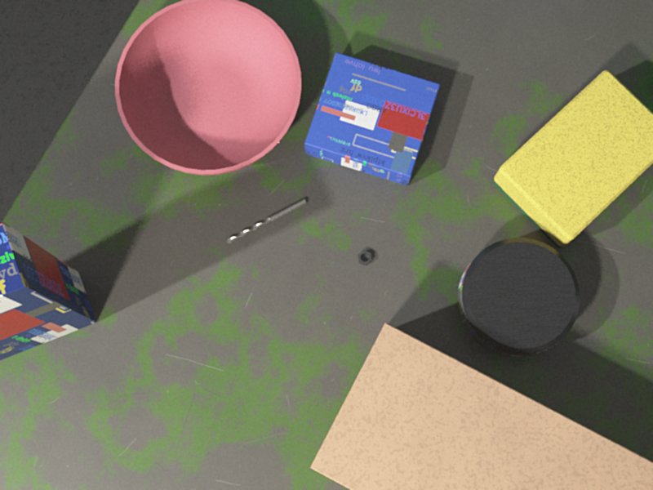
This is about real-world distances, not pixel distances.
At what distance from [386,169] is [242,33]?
157 mm

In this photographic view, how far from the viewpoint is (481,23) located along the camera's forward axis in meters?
0.804

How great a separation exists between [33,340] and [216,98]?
0.752 ft

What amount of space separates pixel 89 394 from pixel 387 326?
231 millimetres

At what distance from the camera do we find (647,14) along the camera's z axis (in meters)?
0.804

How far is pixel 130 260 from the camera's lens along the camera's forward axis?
76.9 centimetres

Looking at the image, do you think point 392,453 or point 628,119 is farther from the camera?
point 628,119

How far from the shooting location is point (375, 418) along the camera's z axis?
67.7cm

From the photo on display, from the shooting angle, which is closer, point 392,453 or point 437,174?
point 392,453

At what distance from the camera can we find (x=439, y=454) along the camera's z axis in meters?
0.672

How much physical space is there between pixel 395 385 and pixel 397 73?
23.9 centimetres

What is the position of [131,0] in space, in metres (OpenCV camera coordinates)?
(-0.315, -0.394, 1.637)

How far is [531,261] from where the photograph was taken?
73.2cm

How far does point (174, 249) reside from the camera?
2.526ft

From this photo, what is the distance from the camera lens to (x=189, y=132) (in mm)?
783

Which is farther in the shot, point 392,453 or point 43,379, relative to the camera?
point 43,379

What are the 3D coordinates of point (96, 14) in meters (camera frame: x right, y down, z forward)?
(-0.369, -0.371, 1.633)

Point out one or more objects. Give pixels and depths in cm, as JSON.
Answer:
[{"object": "box", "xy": [371, 118], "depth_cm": 76.0}, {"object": "bowl", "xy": [208, 86], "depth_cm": 79.0}]
